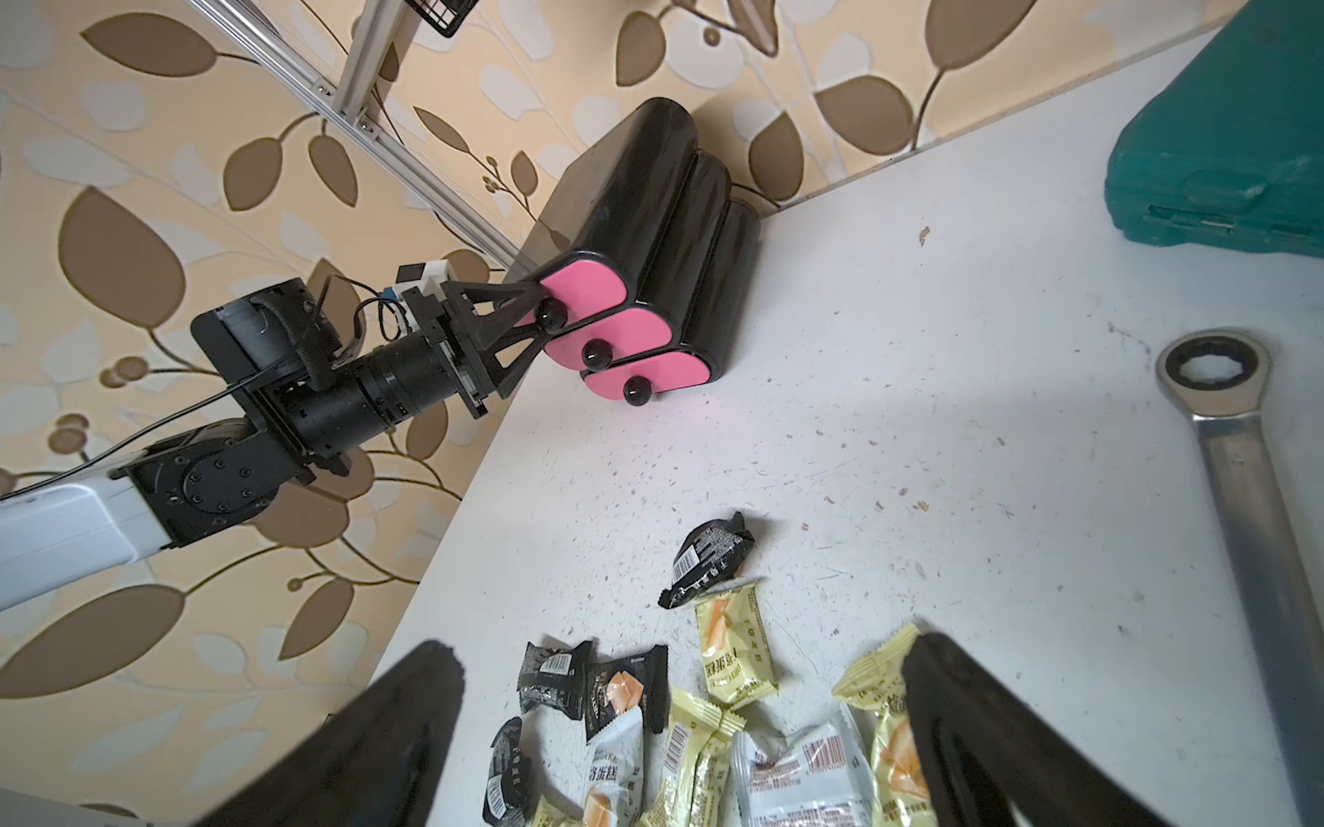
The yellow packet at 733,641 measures 4.4 centimeters across.
